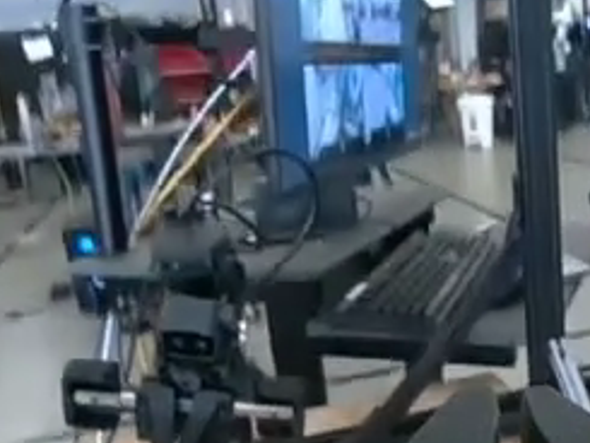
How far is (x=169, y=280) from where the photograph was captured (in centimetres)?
60.2

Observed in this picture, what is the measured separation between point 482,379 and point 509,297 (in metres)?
0.12

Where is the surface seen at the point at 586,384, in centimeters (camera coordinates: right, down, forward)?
(29.0, 16.2, 73.6)

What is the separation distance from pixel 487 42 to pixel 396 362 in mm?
2474

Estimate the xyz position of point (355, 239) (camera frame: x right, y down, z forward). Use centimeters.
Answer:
(7.6, 2.3, 95.4)

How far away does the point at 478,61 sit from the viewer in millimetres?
3030

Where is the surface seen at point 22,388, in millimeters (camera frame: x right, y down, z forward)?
(-799, 507, 2479)

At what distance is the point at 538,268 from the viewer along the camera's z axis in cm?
72.9

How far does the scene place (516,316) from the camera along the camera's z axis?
0.84 meters

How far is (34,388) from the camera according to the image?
8.101ft

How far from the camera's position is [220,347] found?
23.55 inches

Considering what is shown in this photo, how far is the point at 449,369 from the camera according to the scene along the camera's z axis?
0.81m

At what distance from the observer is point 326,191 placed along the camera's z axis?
94.2cm

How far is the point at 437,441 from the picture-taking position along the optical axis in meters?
0.08
